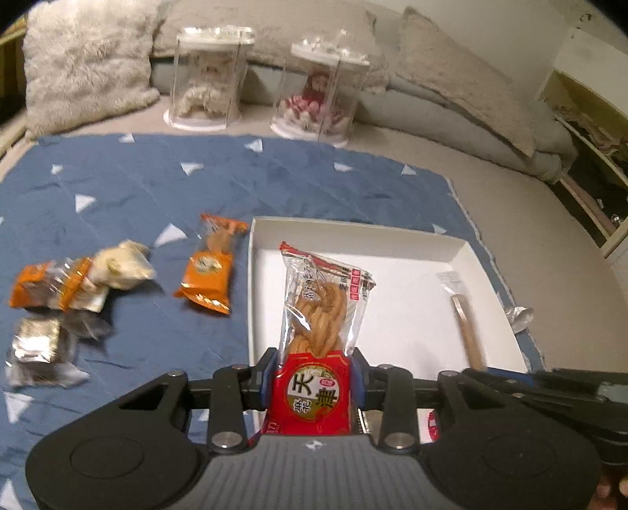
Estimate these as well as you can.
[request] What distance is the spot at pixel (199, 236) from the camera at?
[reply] 0.356 m.
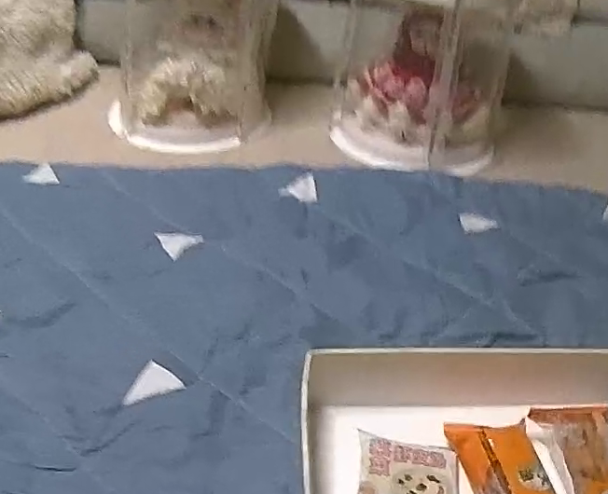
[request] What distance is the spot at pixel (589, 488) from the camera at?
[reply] 0.384 m.
